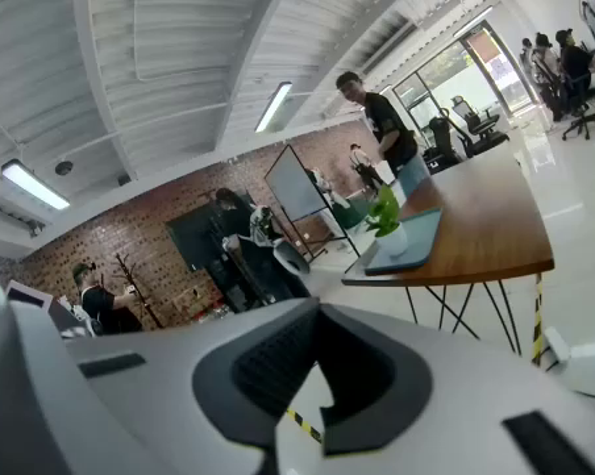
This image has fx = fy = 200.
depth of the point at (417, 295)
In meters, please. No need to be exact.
1.42m from the camera.

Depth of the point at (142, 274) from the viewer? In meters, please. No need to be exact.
Around 2.75m.

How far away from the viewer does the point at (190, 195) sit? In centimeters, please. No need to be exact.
About 321cm.

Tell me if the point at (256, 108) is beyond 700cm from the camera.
no

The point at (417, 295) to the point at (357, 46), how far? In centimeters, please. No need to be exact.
That's roughly 412cm.

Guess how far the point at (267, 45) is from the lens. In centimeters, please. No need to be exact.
It's roughly 180cm from the lens.

